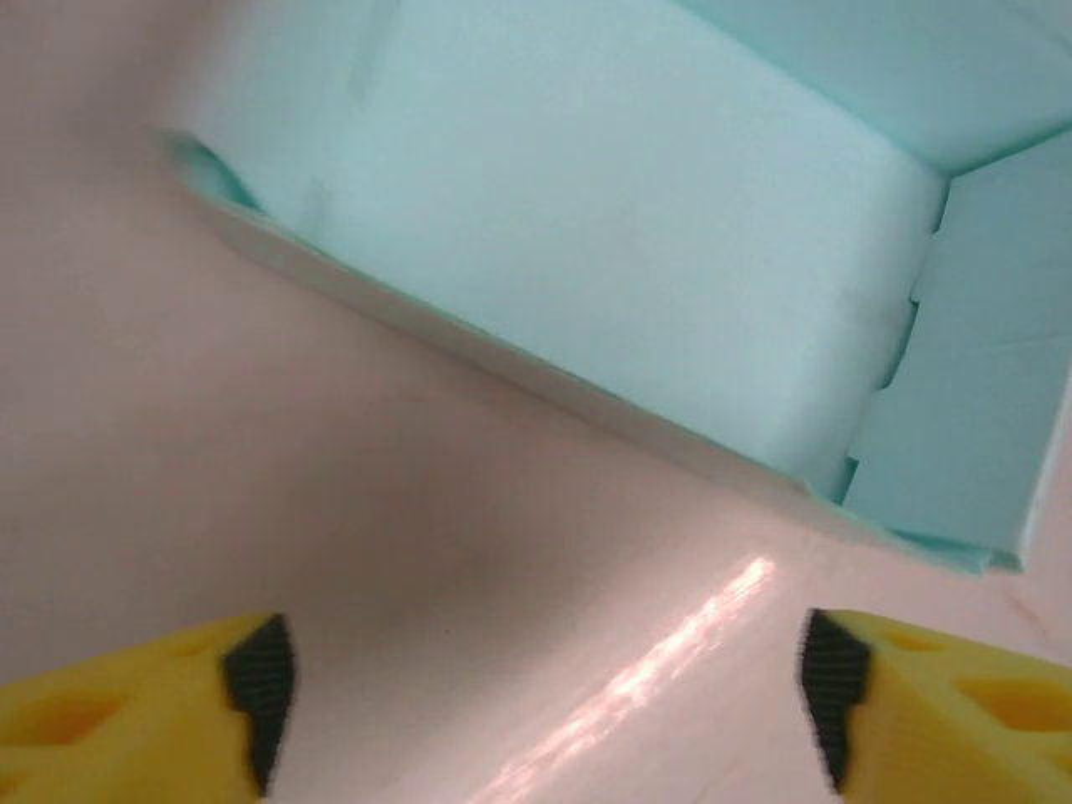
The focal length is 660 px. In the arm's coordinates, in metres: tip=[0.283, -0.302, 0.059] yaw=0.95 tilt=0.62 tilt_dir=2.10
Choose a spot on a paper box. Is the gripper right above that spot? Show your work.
Paper box: at (587, 216)
Spot straight below the gripper: (489, 596)
Offset right in the image ≈ 0.021 m
Offset up in the image ≈ 0.081 m
Image right, in the arm's axes = (cos(yaw), sin(yaw)) = (cos(0.95), sin(0.95)) = (0.582, 0.813)
Image up, in the arm's axes = (-sin(yaw), cos(yaw)) = (-0.813, 0.582)
Move = offset right * image right + offset up * image up = 0.021 * (0.582, 0.813) + 0.081 * (-0.813, 0.582) = (-0.054, 0.064) m
New position = tip + move = (0.283, -0.302) + (-0.054, 0.064) = (0.229, -0.238) m
Length of the move = sqrt((-0.054)^2 + 0.064^2) = 0.084 m
Lined up (within 0.02 m)? 0.084 >= 0.02, so no
